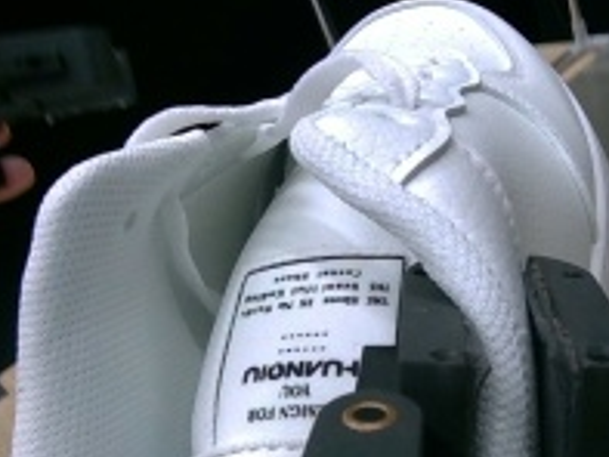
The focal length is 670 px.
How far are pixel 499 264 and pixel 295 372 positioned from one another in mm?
33

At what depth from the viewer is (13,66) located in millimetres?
274

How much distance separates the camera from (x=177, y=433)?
0.107 meters

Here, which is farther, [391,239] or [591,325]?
[391,239]

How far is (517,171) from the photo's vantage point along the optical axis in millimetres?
145

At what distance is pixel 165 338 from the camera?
113 mm

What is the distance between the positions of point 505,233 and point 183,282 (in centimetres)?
5.7

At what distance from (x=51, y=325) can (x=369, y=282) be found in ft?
0.147

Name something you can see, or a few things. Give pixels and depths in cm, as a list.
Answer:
- padded collar (489, 359): 8.5 cm
- labelled tongue (292, 344): 9.8 cm

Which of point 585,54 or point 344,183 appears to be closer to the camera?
point 344,183

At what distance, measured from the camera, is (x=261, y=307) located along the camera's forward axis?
106mm

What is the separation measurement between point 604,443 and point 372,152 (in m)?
0.063

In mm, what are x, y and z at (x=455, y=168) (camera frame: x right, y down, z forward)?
(28, -11, 120)

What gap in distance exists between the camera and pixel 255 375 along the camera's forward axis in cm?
9.6

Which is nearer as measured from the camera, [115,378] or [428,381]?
[428,381]

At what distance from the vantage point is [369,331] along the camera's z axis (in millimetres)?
99

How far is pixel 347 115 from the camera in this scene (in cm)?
12.7

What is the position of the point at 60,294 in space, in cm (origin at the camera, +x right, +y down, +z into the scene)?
(-3.2, 0.9, 9.6)
